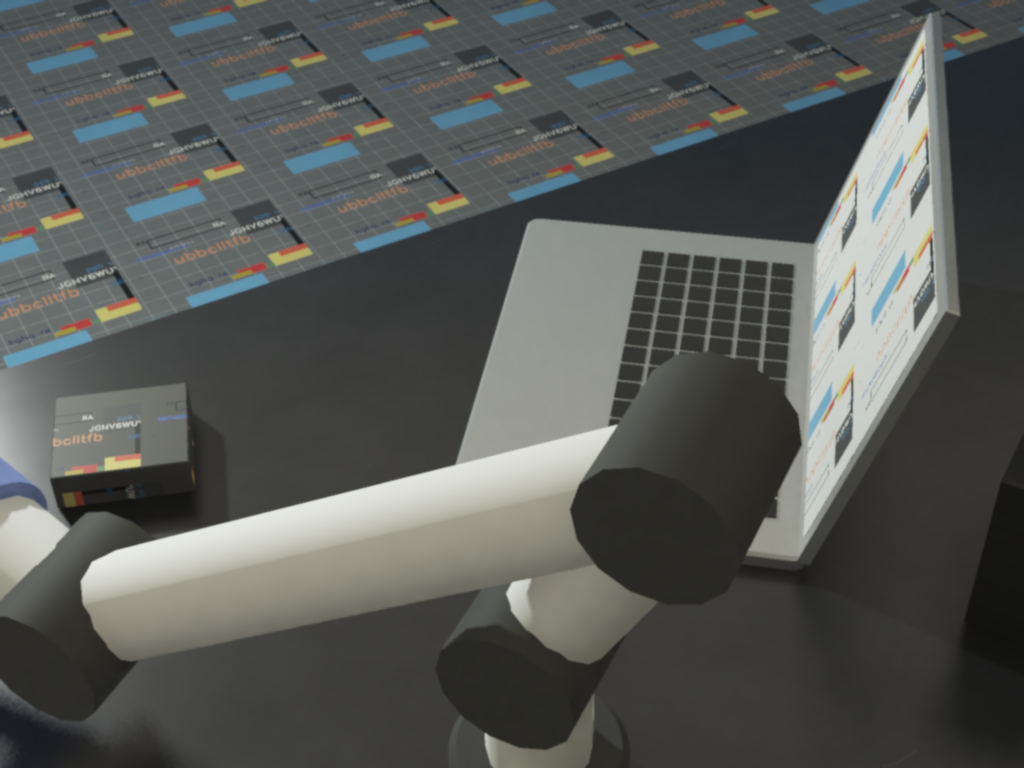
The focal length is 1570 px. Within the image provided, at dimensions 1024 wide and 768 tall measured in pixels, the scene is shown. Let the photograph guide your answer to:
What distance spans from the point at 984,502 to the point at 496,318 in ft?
1.177

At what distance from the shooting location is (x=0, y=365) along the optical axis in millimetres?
2174

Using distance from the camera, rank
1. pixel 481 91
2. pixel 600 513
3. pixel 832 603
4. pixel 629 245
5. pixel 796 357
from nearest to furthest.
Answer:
1. pixel 600 513
2. pixel 832 603
3. pixel 796 357
4. pixel 629 245
5. pixel 481 91

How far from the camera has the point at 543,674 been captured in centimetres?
69.3

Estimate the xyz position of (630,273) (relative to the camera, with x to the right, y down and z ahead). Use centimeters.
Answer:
(8.6, -8.0, 114.0)

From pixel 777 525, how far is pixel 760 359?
15.7 cm

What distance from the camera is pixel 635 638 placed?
0.893 m

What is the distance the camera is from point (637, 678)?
0.871 metres

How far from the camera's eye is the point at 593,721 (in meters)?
0.783

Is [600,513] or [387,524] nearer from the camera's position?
[600,513]

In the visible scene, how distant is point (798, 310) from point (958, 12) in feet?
6.712

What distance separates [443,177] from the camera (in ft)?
8.288

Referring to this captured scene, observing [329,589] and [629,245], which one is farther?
[629,245]

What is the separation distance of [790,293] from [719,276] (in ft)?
0.173

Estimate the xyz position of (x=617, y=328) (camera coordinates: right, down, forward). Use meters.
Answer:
(0.073, -0.039, 1.091)

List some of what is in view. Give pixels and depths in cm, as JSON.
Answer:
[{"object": "box", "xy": [122, 445], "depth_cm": 98.3}]

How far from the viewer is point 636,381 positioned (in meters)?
1.047

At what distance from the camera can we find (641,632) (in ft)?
2.942
